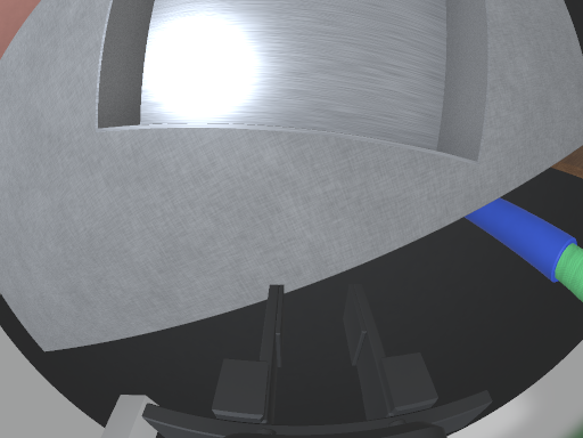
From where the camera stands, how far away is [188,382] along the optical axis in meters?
1.39

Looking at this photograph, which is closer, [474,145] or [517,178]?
[474,145]

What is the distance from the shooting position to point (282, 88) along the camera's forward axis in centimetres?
19.2

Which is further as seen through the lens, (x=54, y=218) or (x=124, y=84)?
(x=54, y=218)

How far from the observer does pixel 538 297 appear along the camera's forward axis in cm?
119.1

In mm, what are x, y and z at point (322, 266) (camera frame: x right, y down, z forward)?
(33, 49, 257)

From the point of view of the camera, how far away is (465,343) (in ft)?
4.23

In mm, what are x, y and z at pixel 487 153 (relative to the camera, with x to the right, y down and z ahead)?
(216, -72, 211)

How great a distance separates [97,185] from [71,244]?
0.376 ft

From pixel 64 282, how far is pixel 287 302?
93.4 cm

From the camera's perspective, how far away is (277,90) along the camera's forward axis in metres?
0.19

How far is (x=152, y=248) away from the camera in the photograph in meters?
0.25

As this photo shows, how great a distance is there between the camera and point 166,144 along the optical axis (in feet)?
0.69

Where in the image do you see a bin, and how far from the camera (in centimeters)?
[302, 70], 18.6 centimeters

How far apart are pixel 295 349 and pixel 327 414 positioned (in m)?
0.94

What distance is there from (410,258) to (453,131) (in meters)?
0.96

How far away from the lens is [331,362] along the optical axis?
1269 millimetres

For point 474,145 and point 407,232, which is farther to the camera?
point 407,232
